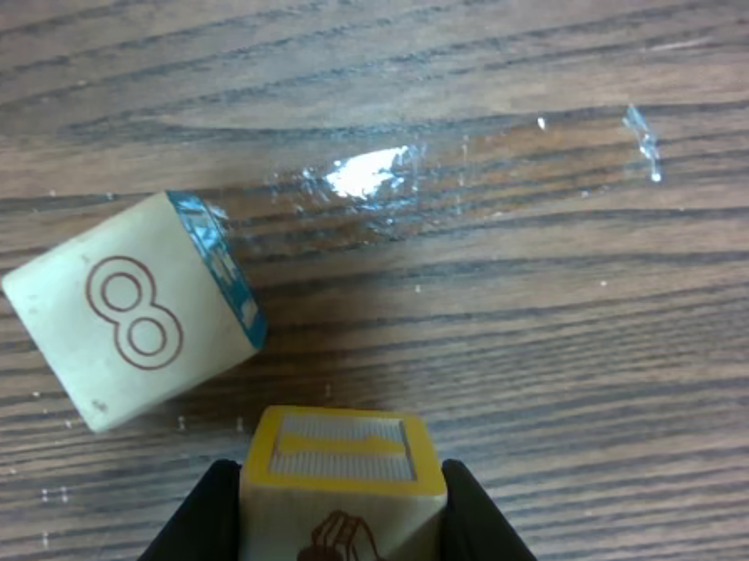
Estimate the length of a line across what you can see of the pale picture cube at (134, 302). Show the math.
Actual span ~ 2.9 cm
Endpoints: (95, 228), (181, 390)
Span in the image = sqrt((181 - 95)**2 + (390 - 228)**2) = 183 px
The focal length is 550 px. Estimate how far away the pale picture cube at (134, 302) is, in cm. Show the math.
Distance = focal length * actual span / span in the image = 550 * 2.9 / 183 = 8.7 cm
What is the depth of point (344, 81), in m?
0.11
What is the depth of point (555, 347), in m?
0.12
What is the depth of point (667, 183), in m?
0.12
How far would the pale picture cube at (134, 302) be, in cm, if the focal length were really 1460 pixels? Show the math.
Distance = focal length * actual span / span in the image = 1460 * 2.9 / 183 = 23.1 cm
